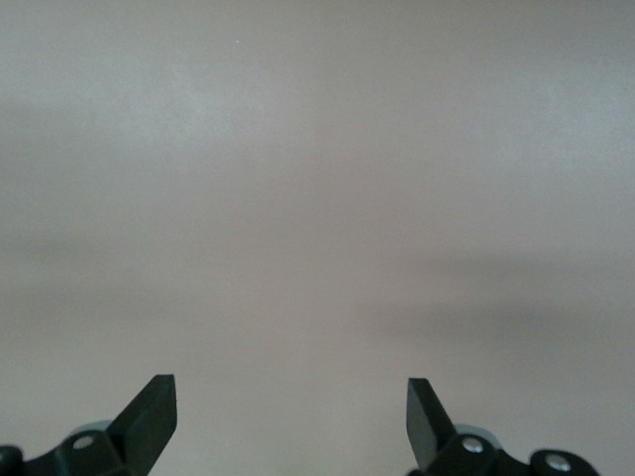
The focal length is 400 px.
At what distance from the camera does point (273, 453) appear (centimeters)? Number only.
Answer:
62
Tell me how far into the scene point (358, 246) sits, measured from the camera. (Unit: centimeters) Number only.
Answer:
55
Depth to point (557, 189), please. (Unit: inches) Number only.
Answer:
20
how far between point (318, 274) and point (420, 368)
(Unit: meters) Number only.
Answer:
0.21
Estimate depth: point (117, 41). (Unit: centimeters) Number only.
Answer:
51
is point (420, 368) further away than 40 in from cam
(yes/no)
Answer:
No.
